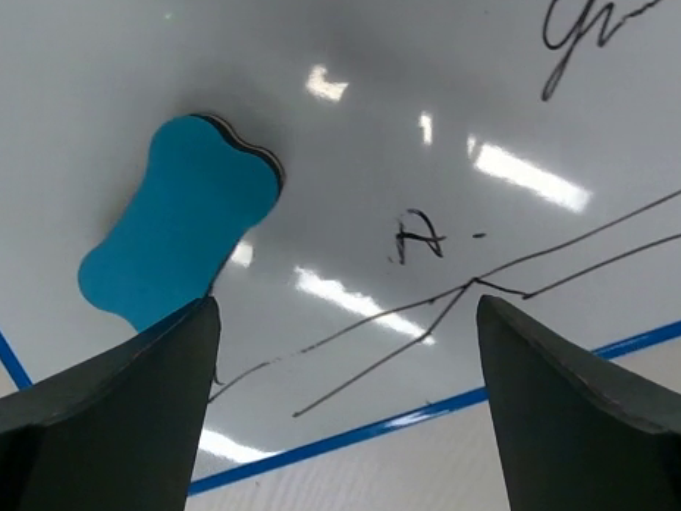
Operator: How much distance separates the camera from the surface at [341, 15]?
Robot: 175 millimetres.
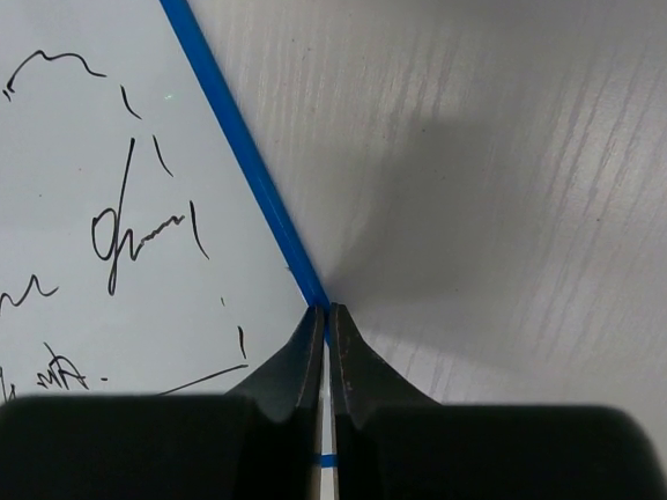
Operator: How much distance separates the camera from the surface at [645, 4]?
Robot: 100 millimetres.
